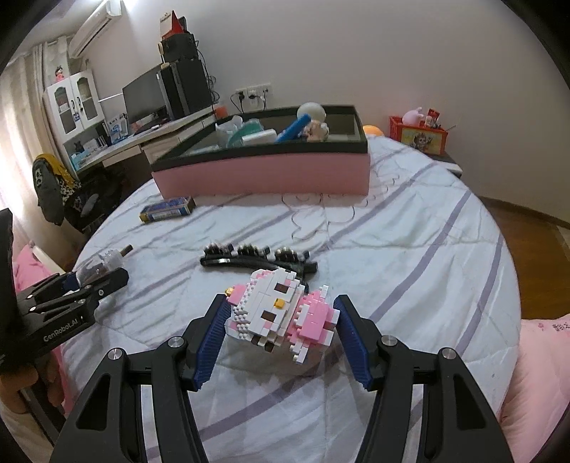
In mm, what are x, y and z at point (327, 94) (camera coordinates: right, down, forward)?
(277, -888, 1063)

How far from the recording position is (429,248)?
144 millimetres

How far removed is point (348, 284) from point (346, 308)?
42mm

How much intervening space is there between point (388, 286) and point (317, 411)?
88mm

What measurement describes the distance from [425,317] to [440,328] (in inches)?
0.50

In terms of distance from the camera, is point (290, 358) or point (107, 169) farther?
point (107, 169)

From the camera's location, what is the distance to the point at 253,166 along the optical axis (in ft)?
0.727

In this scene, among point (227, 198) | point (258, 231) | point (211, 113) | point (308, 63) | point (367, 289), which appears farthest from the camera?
point (211, 113)

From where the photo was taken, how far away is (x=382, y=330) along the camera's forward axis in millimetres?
109

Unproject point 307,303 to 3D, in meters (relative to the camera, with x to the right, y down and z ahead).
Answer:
(0.013, 0.028, 0.101)

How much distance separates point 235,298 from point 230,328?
15 mm

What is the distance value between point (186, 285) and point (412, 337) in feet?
0.526

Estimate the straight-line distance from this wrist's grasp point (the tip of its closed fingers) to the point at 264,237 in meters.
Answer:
0.072

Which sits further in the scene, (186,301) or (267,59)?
(267,59)

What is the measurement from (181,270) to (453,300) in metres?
0.208

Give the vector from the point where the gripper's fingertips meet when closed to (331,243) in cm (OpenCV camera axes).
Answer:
(3.8, -3.7, 3.8)

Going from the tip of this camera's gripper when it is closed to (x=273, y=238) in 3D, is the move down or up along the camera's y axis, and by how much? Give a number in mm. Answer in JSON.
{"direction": "up", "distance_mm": 41}

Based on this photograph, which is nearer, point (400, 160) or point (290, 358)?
point (290, 358)

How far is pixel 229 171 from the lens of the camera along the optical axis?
0.764ft

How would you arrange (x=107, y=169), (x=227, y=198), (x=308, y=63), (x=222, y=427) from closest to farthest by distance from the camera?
(x=222, y=427) < (x=227, y=198) < (x=308, y=63) < (x=107, y=169)

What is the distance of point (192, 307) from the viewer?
142 millimetres

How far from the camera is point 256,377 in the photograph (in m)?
0.103

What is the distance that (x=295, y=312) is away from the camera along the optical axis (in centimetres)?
10.1

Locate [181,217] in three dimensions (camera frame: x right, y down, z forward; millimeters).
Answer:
(-114, -31, 234)

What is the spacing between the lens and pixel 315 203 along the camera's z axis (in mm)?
209

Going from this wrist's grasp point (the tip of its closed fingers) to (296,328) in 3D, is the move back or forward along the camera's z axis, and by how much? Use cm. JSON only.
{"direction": "back", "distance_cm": 3.3}

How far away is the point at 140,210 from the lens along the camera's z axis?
27.0 centimetres
